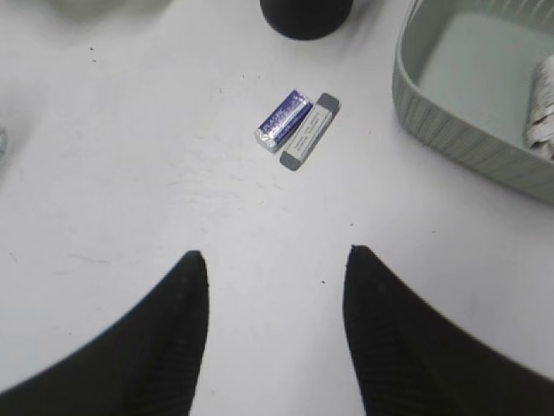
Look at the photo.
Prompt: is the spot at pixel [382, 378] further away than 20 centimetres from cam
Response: no

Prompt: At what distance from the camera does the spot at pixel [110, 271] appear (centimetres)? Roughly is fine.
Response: Roughly 32 centimetres.

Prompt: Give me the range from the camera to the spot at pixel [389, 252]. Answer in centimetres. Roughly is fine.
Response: I'd say 31 centimetres.

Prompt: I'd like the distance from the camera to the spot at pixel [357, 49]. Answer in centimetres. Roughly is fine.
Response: 33 centimetres, roughly.

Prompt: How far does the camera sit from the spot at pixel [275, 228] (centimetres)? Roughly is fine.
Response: The spot at pixel [275, 228] sits about 32 centimetres away.

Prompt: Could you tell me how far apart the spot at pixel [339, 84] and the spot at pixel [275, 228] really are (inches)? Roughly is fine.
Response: 5 inches or so.

